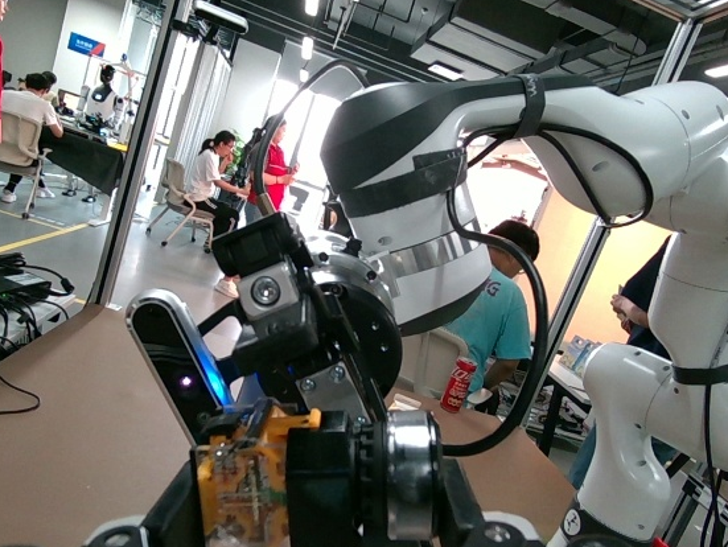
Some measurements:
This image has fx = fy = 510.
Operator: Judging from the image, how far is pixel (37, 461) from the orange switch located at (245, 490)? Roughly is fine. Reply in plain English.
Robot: My estimate is 0.74 metres.
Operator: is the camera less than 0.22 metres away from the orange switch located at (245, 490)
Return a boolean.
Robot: true
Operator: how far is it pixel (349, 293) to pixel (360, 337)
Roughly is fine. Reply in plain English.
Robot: About 0.03 metres, straight-line.
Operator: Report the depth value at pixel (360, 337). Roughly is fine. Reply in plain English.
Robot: About 0.30 metres.
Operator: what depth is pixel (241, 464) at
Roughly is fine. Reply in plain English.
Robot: About 0.13 metres.
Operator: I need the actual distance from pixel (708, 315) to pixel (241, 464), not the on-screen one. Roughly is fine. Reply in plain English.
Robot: 0.61 metres or so.
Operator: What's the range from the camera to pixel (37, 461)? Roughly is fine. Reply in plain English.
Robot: Depth: 0.70 metres.
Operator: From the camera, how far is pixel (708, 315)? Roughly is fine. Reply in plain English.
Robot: 0.57 metres.
